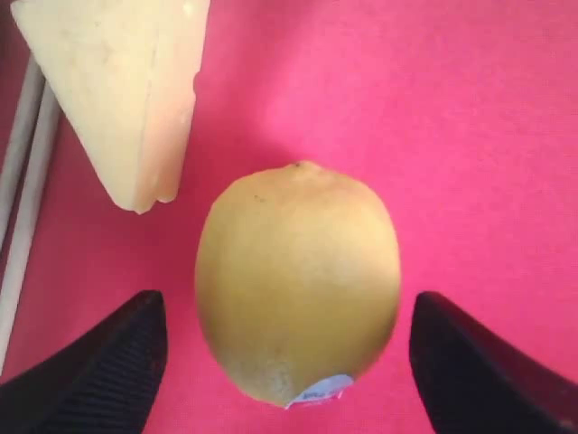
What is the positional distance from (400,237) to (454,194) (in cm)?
2.2

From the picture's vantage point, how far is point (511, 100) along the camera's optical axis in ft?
0.433

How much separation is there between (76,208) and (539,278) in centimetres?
16.7

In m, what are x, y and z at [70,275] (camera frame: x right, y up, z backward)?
(-0.088, -0.031, -0.182)

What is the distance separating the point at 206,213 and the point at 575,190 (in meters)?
0.119

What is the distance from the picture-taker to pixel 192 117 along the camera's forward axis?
157 mm

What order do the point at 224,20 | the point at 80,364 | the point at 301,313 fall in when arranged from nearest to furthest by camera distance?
1. the point at 80,364
2. the point at 301,313
3. the point at 224,20

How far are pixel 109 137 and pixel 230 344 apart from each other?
0.222ft

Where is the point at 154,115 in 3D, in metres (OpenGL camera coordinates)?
(-0.039, 0.025, -0.132)

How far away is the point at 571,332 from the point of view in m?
0.140

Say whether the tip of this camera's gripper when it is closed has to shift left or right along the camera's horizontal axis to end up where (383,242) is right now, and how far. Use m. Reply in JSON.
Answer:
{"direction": "right", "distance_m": 0.025}

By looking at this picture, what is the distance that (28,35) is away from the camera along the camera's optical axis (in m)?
0.128

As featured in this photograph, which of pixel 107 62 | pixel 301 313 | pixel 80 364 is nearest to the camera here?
pixel 80 364

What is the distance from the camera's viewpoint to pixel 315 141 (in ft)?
0.487

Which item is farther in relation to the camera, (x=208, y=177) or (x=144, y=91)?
(x=208, y=177)

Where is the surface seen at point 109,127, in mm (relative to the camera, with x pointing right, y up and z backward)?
(-51, 20, -128)

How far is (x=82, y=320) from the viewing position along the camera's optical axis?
185 millimetres

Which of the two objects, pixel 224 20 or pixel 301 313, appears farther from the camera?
pixel 224 20

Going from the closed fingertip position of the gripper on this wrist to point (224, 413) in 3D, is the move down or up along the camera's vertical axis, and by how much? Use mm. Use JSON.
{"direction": "down", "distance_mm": 52}

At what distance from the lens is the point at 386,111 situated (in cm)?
14.1

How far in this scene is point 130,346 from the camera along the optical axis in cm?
9.5

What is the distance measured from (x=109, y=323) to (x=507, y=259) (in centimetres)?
11.6

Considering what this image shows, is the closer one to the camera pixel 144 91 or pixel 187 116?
pixel 144 91

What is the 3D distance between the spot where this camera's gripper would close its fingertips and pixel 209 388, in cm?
7.5

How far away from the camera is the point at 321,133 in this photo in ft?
0.483

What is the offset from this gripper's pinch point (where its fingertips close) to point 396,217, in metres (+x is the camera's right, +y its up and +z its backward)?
(0.036, 0.026, -0.026)

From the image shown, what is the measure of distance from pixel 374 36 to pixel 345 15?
11mm
